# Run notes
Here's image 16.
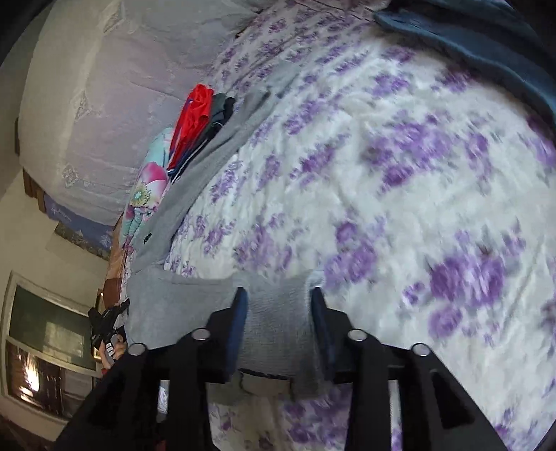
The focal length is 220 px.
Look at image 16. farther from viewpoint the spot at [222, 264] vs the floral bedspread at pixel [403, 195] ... The spot at [222, 264]
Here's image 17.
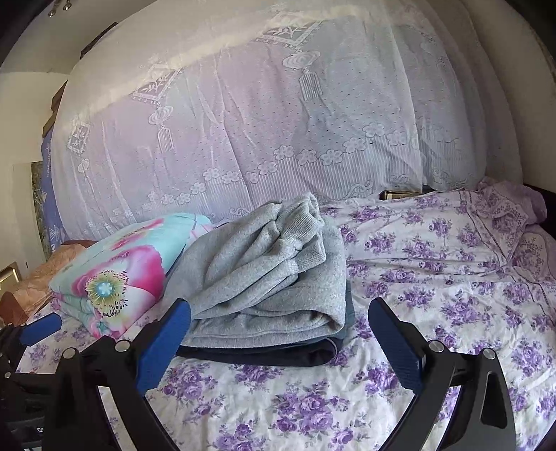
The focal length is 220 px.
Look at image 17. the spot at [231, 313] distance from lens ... 239 mm
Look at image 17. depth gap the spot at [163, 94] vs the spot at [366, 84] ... 121 mm
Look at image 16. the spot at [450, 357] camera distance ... 57 mm
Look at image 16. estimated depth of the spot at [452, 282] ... 72 mm
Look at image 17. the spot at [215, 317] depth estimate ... 255 mm
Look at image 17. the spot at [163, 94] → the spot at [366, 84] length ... 588 mm
